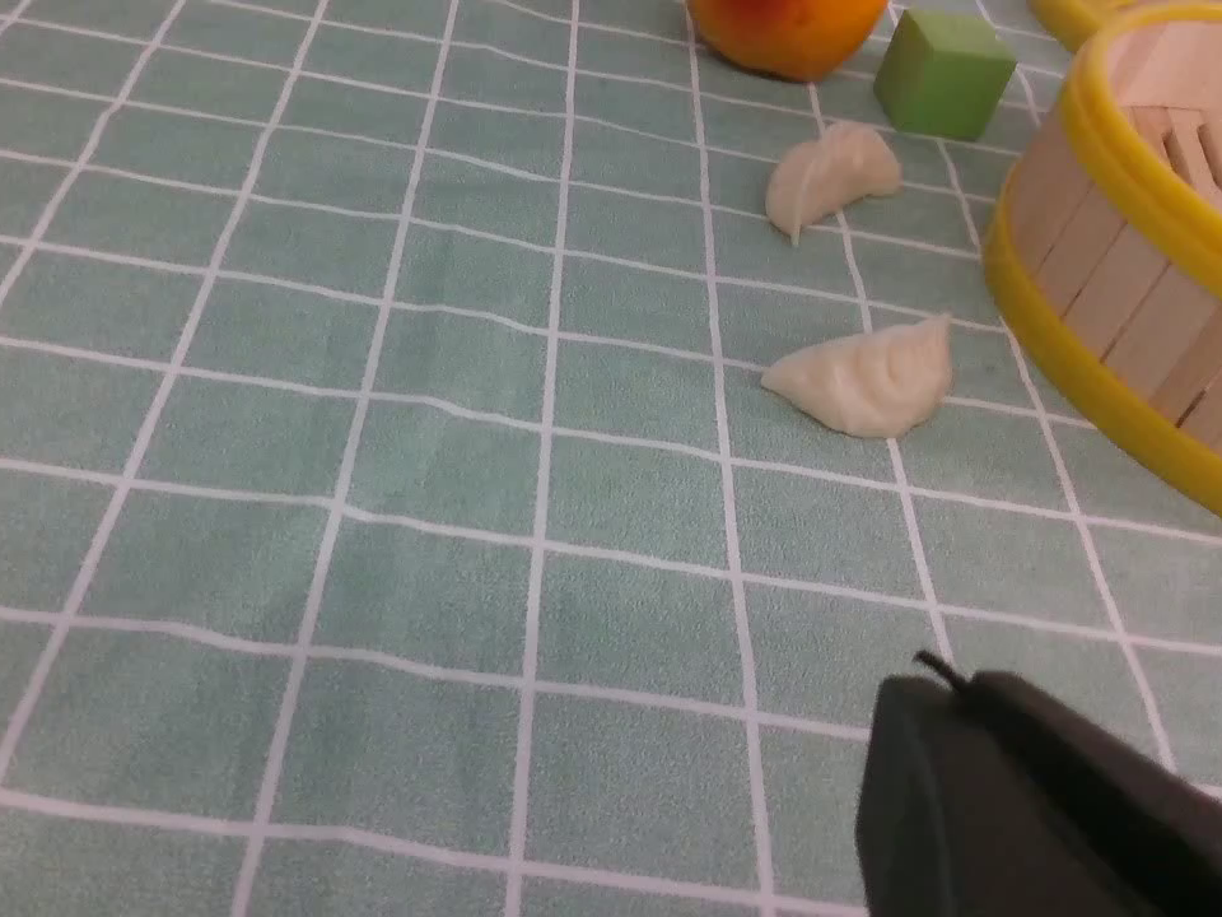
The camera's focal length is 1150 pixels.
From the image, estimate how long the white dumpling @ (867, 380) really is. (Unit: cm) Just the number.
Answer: 4.6
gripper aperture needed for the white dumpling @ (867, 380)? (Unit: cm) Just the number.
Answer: 3.0
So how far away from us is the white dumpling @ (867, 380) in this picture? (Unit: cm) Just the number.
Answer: 31.5
